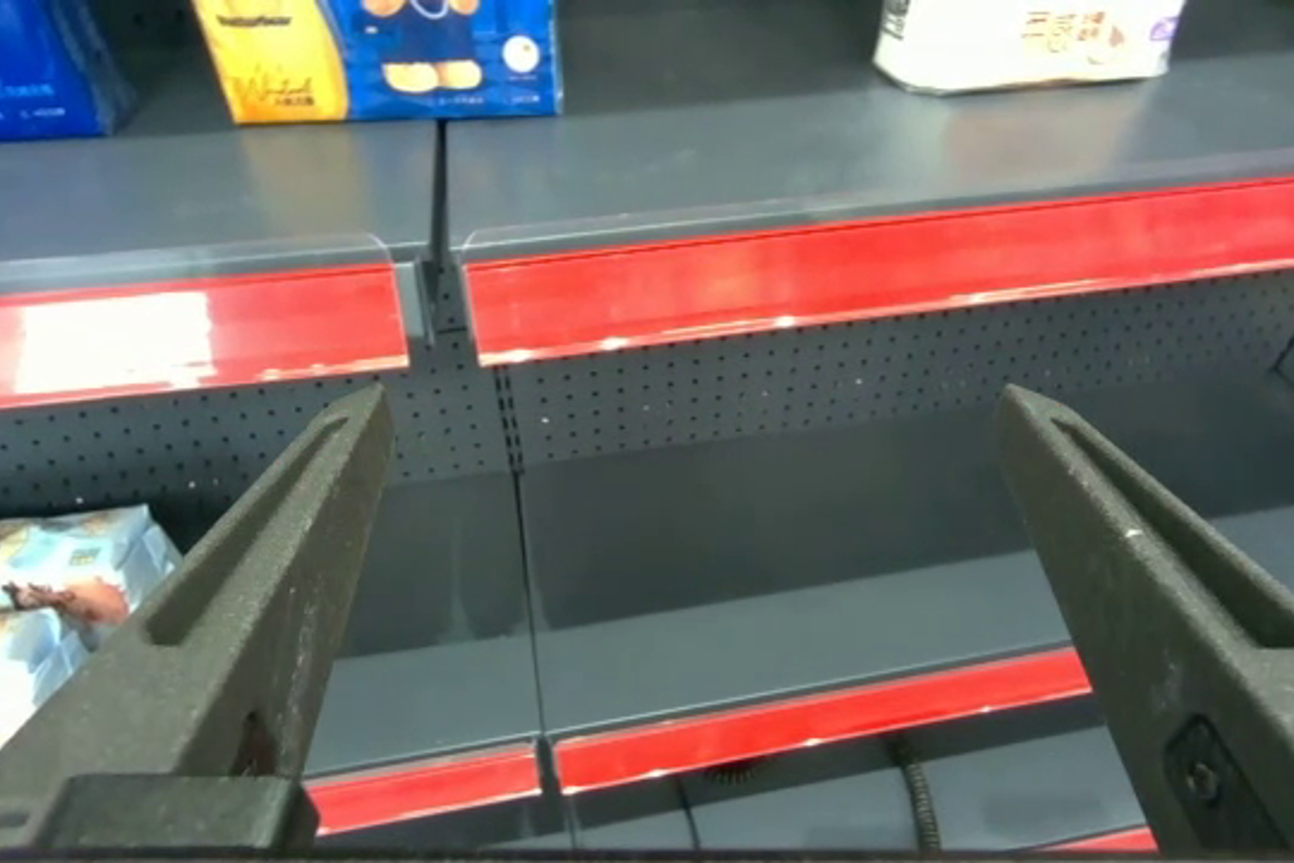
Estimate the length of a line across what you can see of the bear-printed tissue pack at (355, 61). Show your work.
Physical span ≈ 15.8 cm
Opposite edges: (214, 61), (557, 61)
Apparent span = 557 - 214 = 343 px
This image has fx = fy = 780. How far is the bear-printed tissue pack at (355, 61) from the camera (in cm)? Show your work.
Depth = focal length · physical span / apparent span = 780 · 15.8 / 343 = 35.9 cm
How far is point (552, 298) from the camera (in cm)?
29.9
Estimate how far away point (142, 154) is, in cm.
36.0
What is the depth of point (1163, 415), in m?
0.844
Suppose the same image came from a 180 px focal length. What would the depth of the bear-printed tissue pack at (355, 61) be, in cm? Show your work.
Depth = focal length · physical span / apparent span = 180 · 15.8 / 343 = 8.3 cm
